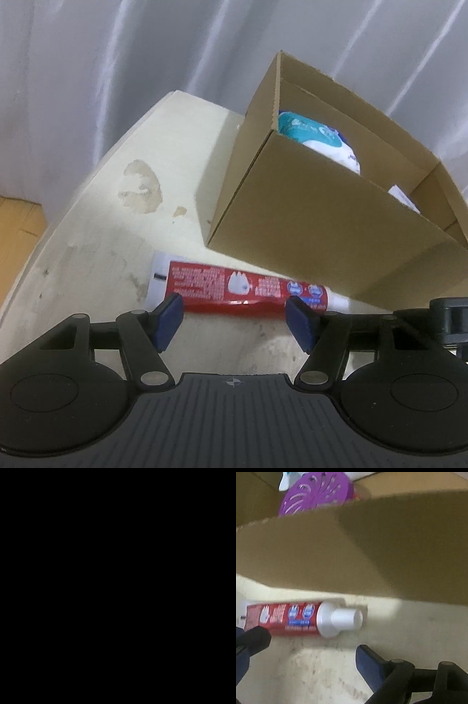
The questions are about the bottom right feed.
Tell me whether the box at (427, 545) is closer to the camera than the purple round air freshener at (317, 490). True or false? true
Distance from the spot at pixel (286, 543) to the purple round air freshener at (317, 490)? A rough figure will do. ~8cm
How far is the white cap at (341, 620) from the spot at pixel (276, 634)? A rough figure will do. ~7cm
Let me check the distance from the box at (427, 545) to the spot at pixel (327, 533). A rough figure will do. ~4cm
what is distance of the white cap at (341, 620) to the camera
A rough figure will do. ~16cm
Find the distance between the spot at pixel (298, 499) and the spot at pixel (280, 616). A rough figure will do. ~10cm
